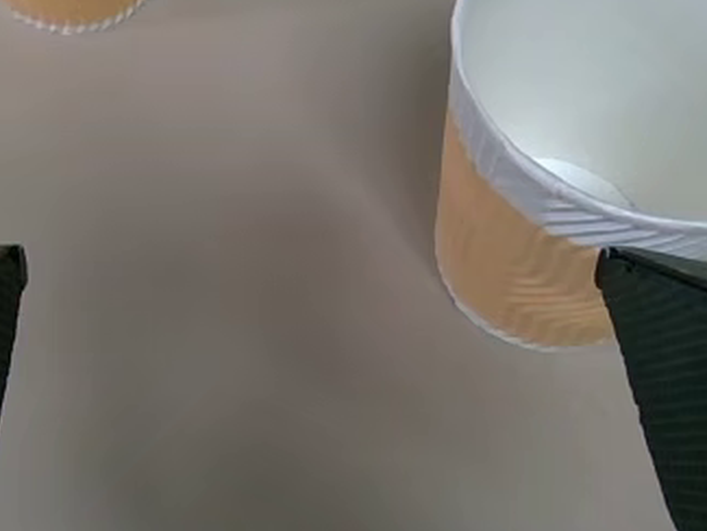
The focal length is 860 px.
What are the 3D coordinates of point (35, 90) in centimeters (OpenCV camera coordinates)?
(-9.3, -5.2, 24.1)

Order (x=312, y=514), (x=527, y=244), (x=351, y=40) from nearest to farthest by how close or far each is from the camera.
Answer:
(x=527, y=244)
(x=312, y=514)
(x=351, y=40)

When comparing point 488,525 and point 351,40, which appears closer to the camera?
point 488,525

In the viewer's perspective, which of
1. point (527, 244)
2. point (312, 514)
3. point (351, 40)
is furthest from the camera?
point (351, 40)

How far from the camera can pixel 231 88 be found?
0.805 feet

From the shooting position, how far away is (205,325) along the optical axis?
213 millimetres

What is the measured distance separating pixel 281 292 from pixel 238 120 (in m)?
0.054

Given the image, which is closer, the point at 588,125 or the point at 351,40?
the point at 588,125

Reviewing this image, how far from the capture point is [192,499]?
19.4 cm

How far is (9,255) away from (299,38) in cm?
17.1

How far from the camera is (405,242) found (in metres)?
0.228

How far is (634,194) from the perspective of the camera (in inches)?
8.45

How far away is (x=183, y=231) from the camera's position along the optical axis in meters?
0.224

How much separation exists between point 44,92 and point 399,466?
144mm

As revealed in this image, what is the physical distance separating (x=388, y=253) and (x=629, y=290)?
12.4 cm

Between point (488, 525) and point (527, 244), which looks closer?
point (527, 244)

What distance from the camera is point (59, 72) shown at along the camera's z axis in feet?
0.799

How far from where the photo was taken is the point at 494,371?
0.216 m

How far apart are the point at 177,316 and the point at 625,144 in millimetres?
114

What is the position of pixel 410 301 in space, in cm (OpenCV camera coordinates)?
(1.4, 0.9, 22.1)

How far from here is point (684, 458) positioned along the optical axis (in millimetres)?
93

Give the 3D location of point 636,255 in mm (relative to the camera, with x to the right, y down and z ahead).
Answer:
(32, -1, 104)

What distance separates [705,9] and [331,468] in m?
0.125
